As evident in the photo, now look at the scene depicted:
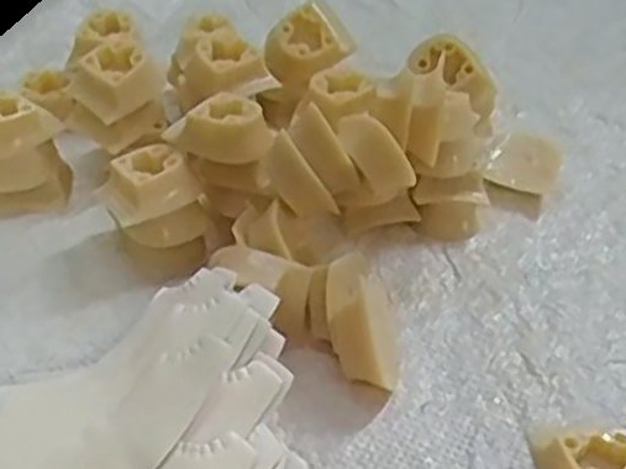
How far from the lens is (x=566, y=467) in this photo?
0.335 metres

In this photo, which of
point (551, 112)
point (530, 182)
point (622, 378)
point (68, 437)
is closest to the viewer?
point (68, 437)

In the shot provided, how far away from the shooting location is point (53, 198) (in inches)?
17.38

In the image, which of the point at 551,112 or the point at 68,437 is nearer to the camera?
the point at 68,437

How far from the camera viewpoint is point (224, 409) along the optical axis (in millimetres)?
307

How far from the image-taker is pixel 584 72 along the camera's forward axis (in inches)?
22.74

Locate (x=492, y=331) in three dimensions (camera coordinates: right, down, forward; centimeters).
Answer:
(8.2, 4.4, 40.1)

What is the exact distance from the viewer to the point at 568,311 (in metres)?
0.416

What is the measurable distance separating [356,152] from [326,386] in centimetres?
10.2

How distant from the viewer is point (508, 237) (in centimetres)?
45.4

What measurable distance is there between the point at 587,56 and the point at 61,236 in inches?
14.79

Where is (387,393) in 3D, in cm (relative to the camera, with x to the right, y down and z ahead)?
(3.1, 6.6, 36.2)

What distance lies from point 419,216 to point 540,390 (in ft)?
0.366

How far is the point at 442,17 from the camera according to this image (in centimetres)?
63.5

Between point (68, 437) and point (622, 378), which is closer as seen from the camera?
point (68, 437)

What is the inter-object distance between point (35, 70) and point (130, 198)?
159mm

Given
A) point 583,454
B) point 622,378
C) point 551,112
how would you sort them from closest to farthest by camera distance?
point 583,454 → point 622,378 → point 551,112

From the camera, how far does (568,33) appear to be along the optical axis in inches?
24.75

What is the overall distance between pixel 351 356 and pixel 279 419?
39 millimetres

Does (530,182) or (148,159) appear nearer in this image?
(148,159)

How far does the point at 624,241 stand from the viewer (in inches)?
18.10

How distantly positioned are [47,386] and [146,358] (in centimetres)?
4.0

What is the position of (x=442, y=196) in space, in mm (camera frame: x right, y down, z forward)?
(65, -19, 439)
